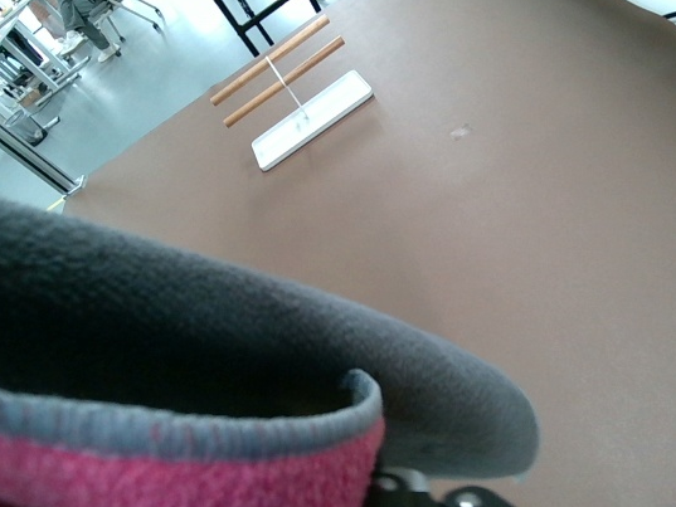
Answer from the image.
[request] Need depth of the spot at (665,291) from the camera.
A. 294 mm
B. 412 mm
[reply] B. 412 mm
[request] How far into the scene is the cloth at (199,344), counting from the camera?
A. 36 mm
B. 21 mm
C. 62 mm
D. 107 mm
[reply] D. 107 mm
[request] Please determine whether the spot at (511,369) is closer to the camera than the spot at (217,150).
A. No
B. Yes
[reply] B. Yes
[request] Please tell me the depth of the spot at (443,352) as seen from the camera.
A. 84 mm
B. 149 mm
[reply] B. 149 mm
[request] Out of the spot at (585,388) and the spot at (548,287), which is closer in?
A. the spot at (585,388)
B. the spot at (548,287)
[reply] A. the spot at (585,388)
